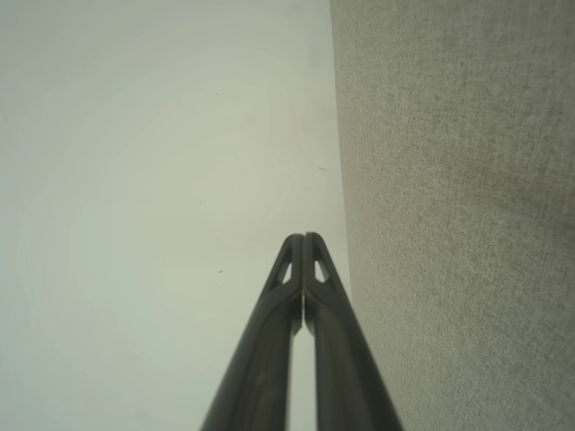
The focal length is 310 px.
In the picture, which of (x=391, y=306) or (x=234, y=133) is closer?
(x=391, y=306)

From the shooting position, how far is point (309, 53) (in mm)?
477

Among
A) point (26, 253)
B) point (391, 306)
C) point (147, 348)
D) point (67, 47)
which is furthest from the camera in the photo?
point (147, 348)

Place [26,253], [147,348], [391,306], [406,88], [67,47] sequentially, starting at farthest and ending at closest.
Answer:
1. [147,348]
2. [26,253]
3. [67,47]
4. [391,306]
5. [406,88]

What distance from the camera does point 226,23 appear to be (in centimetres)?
45.2

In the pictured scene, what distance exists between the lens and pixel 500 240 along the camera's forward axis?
12.9cm

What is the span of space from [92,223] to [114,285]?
0.455 feet

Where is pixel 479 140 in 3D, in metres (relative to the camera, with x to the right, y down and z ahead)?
(0.085, -0.033, 0.130)

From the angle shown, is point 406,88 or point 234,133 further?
point 234,133

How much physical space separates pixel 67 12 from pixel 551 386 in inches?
24.35

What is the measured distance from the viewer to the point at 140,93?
1.595 feet

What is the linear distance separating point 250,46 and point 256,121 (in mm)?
110

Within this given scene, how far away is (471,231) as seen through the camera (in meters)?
0.146

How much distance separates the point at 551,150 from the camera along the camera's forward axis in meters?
0.098

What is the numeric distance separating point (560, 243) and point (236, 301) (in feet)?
2.114

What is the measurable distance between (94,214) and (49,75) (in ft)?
0.745

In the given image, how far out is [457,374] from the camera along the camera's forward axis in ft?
0.588

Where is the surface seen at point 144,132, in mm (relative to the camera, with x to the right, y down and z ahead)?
(-227, -132, 513)

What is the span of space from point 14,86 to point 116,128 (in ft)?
0.474

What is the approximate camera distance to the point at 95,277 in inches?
24.71

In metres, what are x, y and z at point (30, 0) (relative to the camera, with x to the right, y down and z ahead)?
(-0.344, -0.287, 0.419)

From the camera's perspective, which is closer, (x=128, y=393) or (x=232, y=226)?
(x=232, y=226)

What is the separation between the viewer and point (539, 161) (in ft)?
0.339
